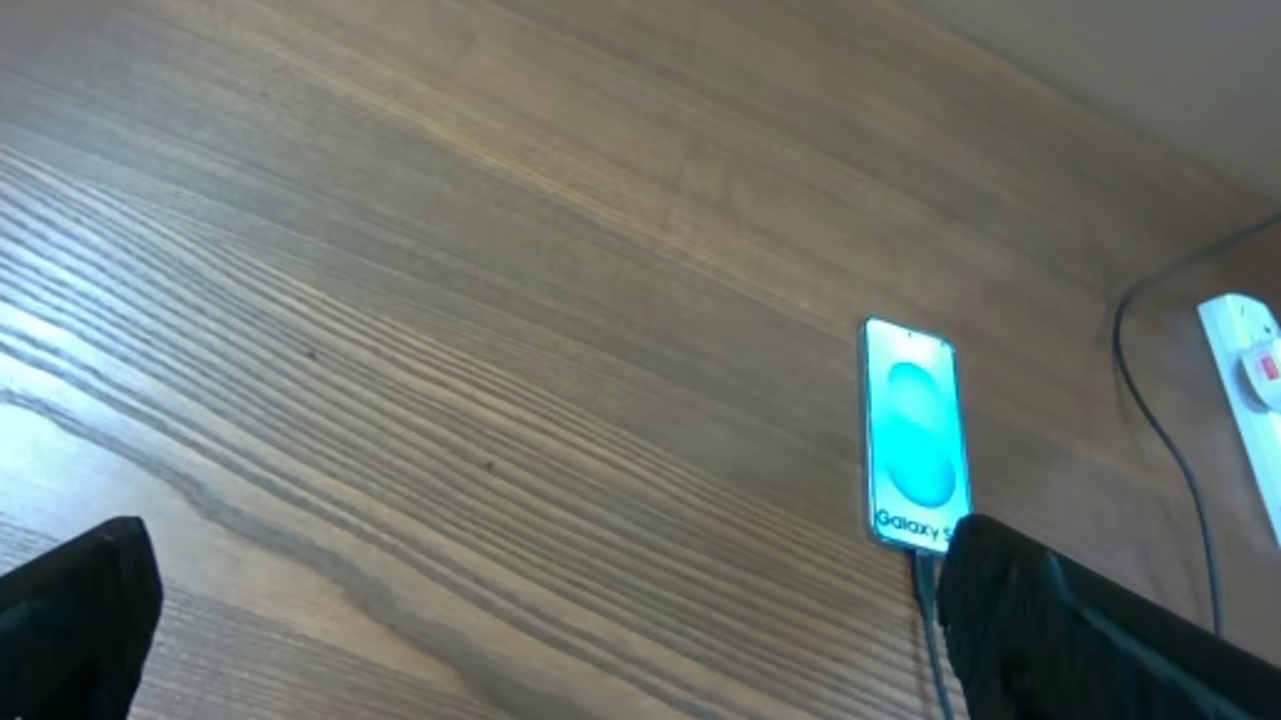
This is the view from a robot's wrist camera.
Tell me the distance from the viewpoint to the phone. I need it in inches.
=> 19.2
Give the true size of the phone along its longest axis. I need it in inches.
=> 5.4
